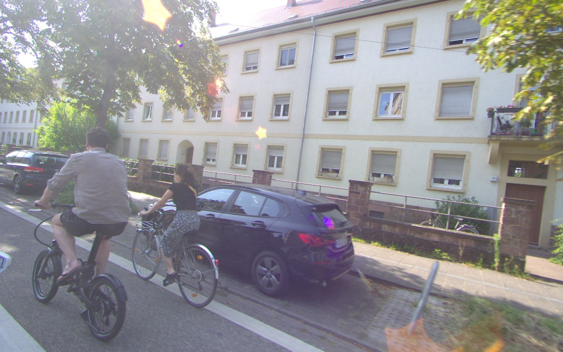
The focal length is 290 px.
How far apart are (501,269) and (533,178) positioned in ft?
32.1

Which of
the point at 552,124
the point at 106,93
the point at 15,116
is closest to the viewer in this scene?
the point at 552,124

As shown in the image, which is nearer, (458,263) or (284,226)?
(284,226)

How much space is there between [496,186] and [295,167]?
30.3ft

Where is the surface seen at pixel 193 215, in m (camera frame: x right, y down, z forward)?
(-1.05, 0.36, 3.41)

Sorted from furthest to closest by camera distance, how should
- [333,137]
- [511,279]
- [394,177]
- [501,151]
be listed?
[333,137] → [394,177] → [501,151] → [511,279]

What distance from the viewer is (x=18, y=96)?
1699 centimetres

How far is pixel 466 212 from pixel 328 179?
6426 millimetres

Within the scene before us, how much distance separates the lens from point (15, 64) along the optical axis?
52.1 ft

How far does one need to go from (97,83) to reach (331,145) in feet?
34.5

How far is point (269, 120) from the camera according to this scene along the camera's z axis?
17530 mm

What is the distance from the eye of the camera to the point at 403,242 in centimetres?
756

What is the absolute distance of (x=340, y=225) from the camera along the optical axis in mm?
4423

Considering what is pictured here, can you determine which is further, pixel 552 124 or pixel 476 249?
pixel 476 249

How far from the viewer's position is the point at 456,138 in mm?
12326

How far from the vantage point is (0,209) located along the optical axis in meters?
7.75

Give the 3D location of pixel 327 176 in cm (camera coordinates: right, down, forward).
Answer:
(234, -36, 1533)

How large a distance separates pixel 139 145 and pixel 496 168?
979 inches

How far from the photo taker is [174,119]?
880 inches

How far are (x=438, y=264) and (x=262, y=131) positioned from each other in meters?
13.1

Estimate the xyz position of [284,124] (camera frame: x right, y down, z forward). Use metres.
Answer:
(0.13, -3.37, 16.96)

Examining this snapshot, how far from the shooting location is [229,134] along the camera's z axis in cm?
1921

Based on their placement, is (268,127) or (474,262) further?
(268,127)
